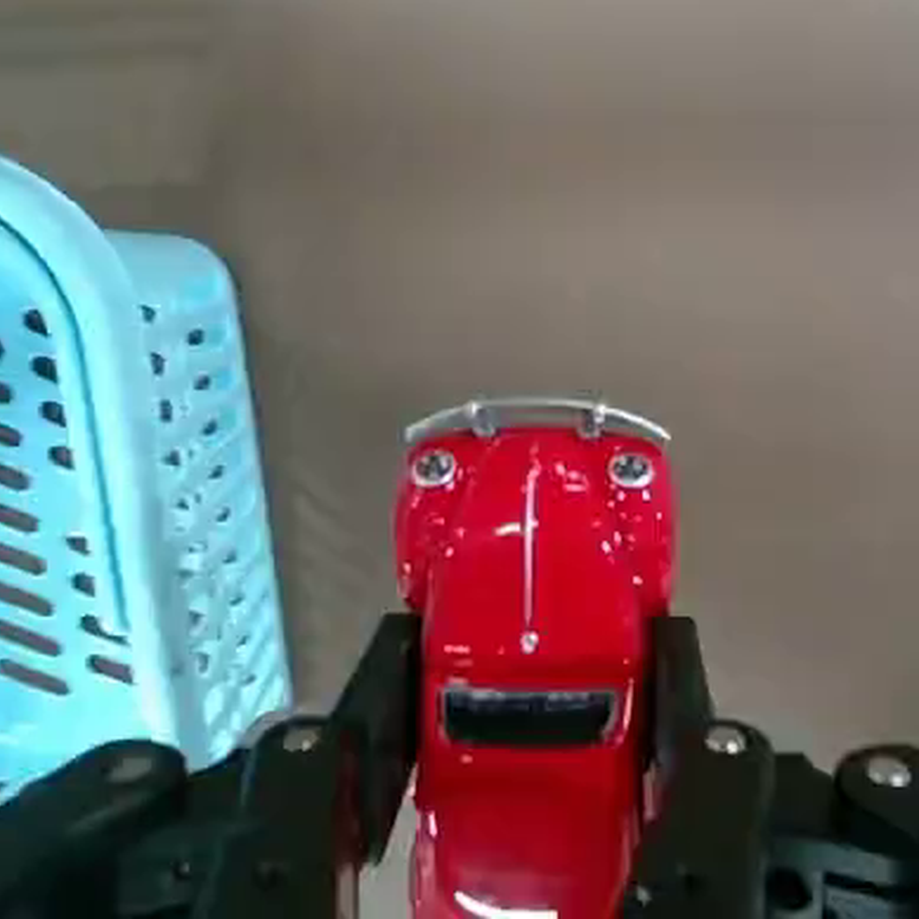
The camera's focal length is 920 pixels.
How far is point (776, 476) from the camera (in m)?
0.442
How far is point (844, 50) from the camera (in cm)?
40.6
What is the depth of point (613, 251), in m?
0.423
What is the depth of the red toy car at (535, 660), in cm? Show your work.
Actual size ~ 3.2 cm
Endpoints: (421, 660), (648, 660)
Size in pixels = 648 - 421 = 227 px
Depth = focal length * actual size / size in pixels = 920 * 3.2 / 227 = 13.0 cm
